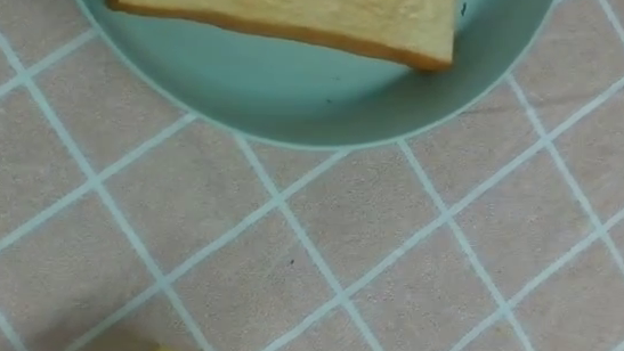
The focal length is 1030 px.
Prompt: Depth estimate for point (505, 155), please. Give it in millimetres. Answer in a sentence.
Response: Point (505, 155) sits 376 mm from the camera.

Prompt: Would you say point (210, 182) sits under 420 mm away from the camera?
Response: Yep.

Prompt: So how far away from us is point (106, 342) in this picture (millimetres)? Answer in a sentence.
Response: The z-distance from the camera to point (106, 342) is 323 mm.

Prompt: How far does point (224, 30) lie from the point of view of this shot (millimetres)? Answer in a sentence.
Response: The camera sees point (224, 30) at a depth of 337 mm.

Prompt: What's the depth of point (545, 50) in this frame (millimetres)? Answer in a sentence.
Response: Point (545, 50) sits 383 mm from the camera.

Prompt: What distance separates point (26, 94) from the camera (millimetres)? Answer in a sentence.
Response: Seen from the camera, point (26, 94) lies at a depth of 316 mm.

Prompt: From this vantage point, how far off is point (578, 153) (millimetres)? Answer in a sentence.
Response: From the viewpoint of this photo, point (578, 153) is 386 mm away.

